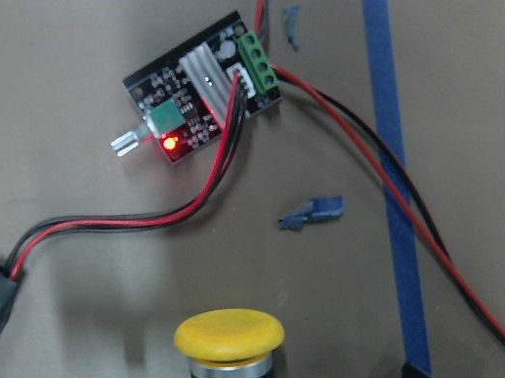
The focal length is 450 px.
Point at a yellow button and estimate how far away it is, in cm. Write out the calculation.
Location: (221, 334)
Edge pixels: (175, 335), (283, 335)
Size in the image = 283 - 175 = 108 px
Physical size ≈ 3.7 cm
Depth = focal length · physical size / size in the image = 450 · 3.7 / 108 = 15.4 cm
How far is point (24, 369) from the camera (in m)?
0.18
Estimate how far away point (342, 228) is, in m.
0.18
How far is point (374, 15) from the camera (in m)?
0.17
